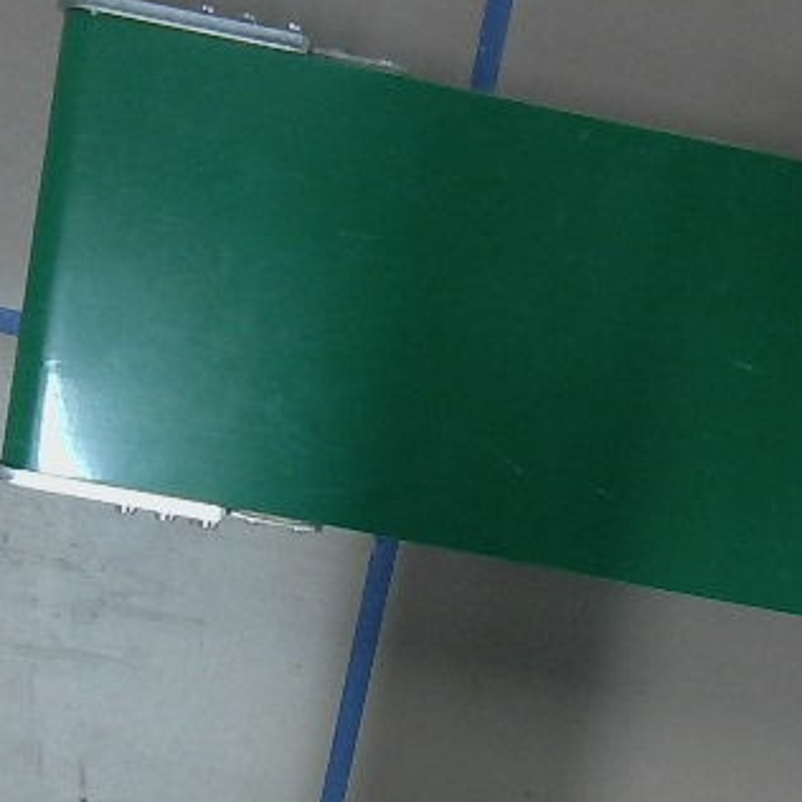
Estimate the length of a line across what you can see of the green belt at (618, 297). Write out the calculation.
Real span ≈ 14.9 cm
Edges: (573, 570), (647, 130)
Apparent span = √((647 − 573)² + (570 − 130)²) = 446 px
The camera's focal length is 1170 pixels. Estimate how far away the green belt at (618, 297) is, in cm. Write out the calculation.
Depth = focal length × real span ÷ apparent span = 1170 × 14.9 ÷ 446 = 39.1 cm
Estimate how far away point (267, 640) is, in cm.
49.0
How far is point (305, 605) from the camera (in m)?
0.488
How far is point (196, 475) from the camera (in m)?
0.404
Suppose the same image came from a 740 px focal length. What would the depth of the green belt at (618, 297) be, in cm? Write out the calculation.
Depth = focal length × real span ÷ apparent span = 740 × 14.9 ÷ 446 = 24.7 cm
